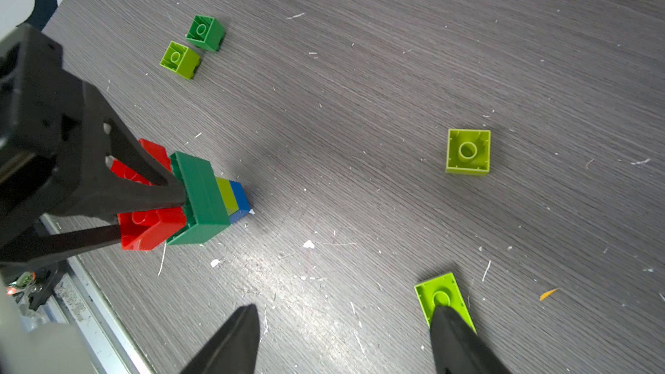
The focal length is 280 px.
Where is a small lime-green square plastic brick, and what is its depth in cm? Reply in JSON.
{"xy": [468, 142], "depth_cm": 22.7}
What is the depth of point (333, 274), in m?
0.26
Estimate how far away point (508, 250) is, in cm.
22.1
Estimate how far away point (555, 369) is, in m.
0.20
